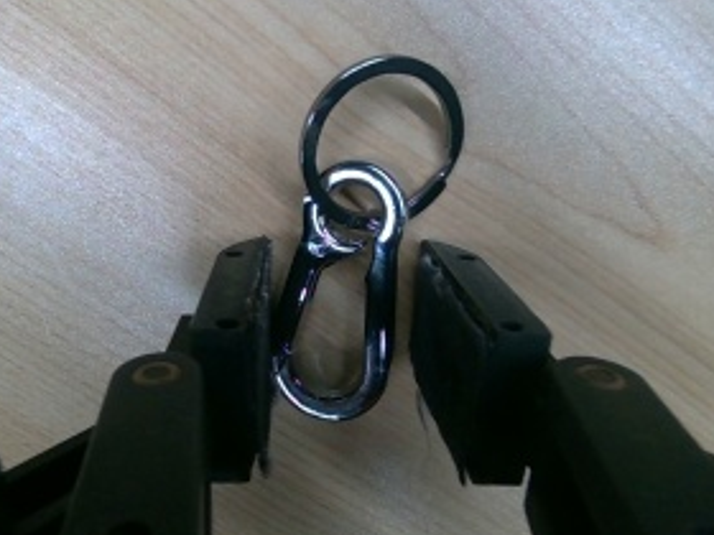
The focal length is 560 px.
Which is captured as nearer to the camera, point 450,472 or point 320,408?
point 320,408

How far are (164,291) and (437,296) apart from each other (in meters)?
0.053

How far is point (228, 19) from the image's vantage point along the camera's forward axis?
0.310 ft

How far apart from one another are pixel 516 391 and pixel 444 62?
2.31 inches

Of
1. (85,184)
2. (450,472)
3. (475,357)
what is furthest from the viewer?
(450,472)

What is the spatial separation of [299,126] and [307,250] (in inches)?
0.99

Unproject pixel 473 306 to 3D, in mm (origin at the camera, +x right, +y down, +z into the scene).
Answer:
(15, 5, 77)

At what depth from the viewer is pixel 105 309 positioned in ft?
0.343

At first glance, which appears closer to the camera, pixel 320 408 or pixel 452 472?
pixel 320 408

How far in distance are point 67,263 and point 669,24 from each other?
118mm

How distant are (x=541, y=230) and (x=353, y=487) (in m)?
0.066

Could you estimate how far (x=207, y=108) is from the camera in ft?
0.321

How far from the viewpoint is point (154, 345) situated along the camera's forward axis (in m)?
0.107

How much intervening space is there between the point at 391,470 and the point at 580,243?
0.197ft

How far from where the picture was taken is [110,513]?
0.048 m

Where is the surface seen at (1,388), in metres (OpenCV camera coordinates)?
(-0.073, 0.025, 0.106)

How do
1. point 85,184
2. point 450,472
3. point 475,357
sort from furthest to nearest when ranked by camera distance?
point 450,472
point 85,184
point 475,357

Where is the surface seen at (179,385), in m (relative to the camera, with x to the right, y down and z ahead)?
(-0.021, 0.014, 0.064)

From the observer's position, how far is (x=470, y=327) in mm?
75

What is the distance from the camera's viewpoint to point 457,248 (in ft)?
0.344

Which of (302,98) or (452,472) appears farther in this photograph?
(452,472)

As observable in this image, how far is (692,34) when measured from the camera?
4.07 inches

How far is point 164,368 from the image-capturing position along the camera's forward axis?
0.067 m
